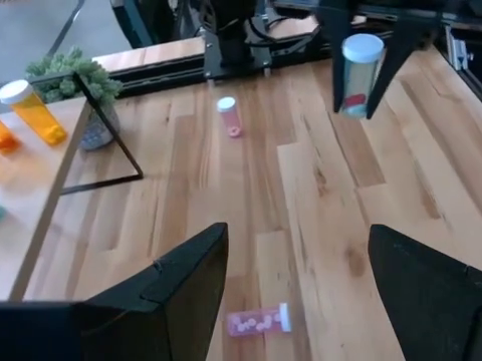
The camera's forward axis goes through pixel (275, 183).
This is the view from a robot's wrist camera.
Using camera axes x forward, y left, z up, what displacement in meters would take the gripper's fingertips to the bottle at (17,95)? (0.174, 0.238, 0.096)
